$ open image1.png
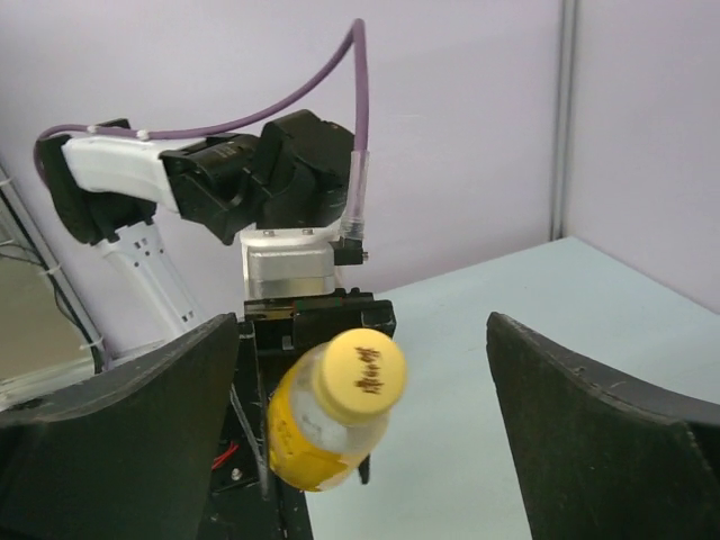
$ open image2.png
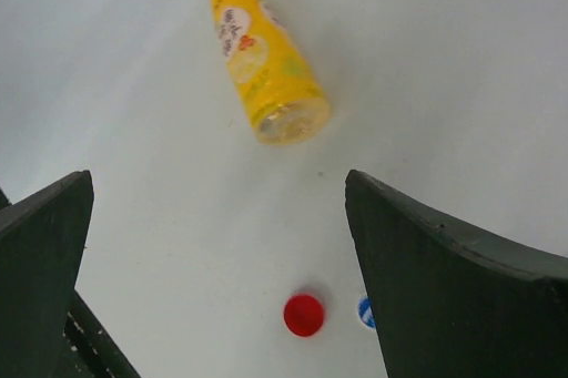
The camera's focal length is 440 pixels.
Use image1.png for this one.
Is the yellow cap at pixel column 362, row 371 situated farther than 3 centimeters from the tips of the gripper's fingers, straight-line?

No.

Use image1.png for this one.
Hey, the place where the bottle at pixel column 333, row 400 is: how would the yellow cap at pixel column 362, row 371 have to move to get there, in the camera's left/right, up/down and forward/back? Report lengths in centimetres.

left by 0.9, then down by 0.8, then back by 0.5

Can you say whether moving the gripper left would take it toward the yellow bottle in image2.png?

No.

